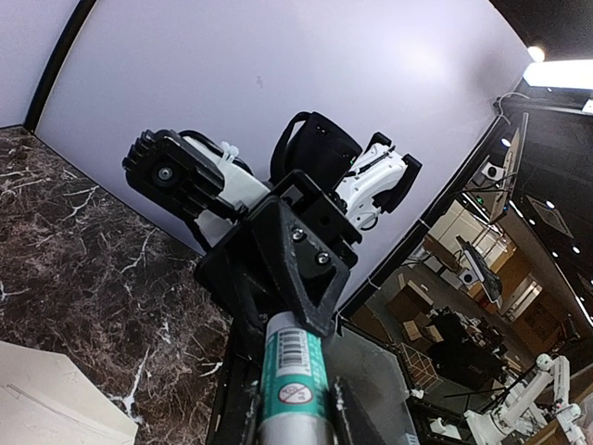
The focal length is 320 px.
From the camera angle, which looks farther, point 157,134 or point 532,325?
point 532,325

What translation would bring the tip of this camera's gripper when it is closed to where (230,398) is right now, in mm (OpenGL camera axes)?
(-91, -209, -333)

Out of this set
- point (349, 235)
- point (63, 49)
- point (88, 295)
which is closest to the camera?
point (349, 235)

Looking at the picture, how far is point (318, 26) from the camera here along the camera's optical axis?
598mm

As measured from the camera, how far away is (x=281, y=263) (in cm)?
14.4

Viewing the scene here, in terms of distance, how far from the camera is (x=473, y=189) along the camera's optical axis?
27.67 inches

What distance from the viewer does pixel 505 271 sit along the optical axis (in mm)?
4388

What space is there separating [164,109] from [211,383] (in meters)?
0.579

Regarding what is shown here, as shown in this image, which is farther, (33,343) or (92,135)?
(92,135)

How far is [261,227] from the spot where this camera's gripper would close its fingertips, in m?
0.091

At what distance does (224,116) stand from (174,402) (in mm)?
568

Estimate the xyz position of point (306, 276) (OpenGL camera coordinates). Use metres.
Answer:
(0.010, -0.029, -0.175)

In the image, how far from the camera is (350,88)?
64.5cm

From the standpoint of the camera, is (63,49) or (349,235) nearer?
(349,235)

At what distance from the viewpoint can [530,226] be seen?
14.356ft

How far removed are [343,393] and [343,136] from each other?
0.208 m

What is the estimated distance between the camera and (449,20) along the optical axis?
0.573m

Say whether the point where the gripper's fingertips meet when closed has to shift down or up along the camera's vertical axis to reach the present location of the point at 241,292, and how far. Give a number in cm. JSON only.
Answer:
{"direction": "up", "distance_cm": 2.0}

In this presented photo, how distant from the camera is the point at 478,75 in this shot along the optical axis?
2.025 feet

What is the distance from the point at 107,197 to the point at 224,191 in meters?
0.578

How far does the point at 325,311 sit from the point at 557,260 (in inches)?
237.82

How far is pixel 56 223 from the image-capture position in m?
0.463

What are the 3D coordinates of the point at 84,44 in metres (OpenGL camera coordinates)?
(-0.514, 0.452, -0.598)

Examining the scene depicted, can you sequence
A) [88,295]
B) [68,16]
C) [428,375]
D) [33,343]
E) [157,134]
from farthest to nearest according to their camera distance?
[428,375] > [68,16] > [88,295] > [33,343] > [157,134]

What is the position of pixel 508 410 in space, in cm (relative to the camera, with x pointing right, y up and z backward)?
(66.0, -56.0, -68.2)

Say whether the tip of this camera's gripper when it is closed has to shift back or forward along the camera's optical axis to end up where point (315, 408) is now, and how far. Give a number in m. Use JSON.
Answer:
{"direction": "back", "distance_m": 0.020}

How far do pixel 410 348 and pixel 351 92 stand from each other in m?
3.065
